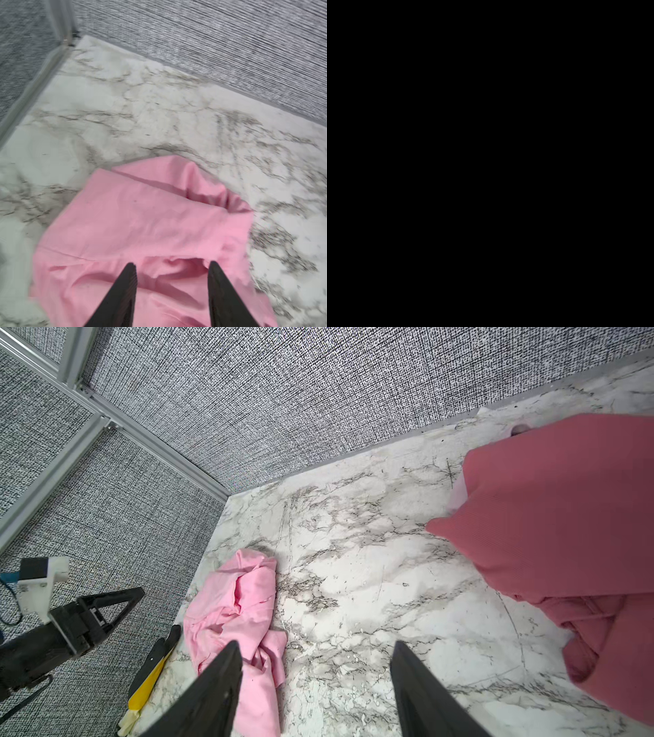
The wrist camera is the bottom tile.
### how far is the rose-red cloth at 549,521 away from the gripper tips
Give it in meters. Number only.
0.222

